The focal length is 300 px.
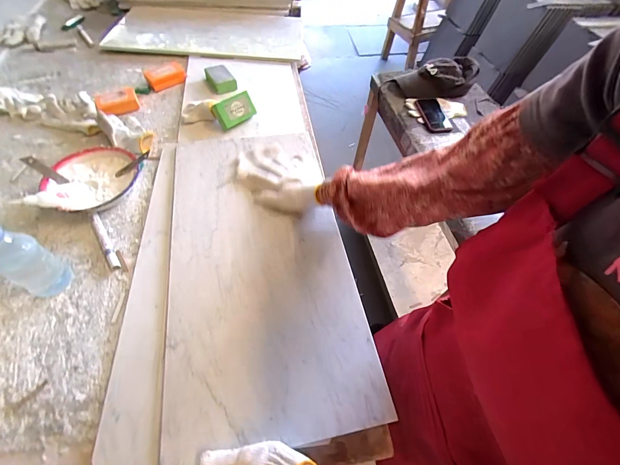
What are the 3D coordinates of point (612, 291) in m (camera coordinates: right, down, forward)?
(0.169, 0.033, 0.169)

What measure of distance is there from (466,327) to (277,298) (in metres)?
0.293

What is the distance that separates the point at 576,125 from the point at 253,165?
1.724ft

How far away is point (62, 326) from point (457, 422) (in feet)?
1.890

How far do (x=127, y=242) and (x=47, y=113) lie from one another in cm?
49.5

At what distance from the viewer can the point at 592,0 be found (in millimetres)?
1425

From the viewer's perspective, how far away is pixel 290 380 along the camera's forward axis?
1.421 ft

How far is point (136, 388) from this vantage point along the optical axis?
421 mm

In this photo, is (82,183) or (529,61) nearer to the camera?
(82,183)

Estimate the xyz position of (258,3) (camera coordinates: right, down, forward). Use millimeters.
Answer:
(-200, -888, 1177)

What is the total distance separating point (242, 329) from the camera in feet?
1.524

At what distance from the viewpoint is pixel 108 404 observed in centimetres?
40.3

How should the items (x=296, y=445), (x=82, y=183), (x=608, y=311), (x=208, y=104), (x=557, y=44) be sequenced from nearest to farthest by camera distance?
(x=608, y=311) → (x=296, y=445) → (x=82, y=183) → (x=208, y=104) → (x=557, y=44)

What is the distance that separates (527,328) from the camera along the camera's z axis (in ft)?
0.637

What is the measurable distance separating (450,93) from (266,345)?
0.976 meters

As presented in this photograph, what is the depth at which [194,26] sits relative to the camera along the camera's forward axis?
1.180m

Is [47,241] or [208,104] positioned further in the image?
[208,104]

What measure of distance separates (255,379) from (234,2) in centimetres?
131.6

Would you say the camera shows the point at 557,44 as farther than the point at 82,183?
Yes

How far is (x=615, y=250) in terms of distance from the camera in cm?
17.4

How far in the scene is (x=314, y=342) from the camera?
46.0 centimetres

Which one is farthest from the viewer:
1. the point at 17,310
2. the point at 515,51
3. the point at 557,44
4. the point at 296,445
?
the point at 515,51

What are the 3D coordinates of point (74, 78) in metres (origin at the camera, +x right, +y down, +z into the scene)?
(-0.670, -0.436, 0.862)
